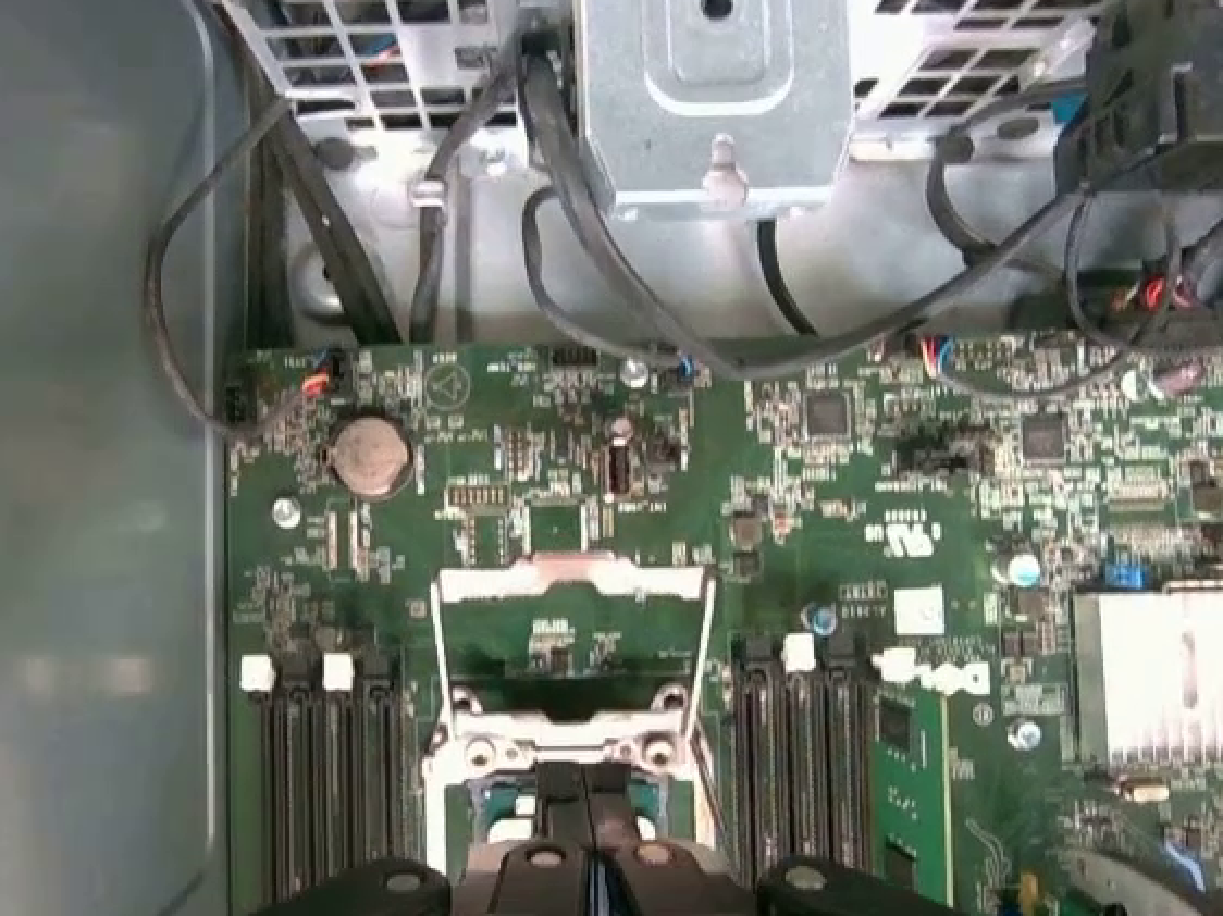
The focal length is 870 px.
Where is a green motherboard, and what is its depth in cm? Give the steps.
Pixel: (923, 560)
Edge pixels: (231, 617), (1211, 666)
Span in pixels = sqrt((1211 - 231)**2 + (666 - 617)**2) = 981 px
Physical span ~ 25.5 cm
Distance from the camera = focal length * physical span / span in pixels = 870 * 25.5 / 981 = 22.6 cm
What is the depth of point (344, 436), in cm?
22.7
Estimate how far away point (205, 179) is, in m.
0.208
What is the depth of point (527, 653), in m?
0.229
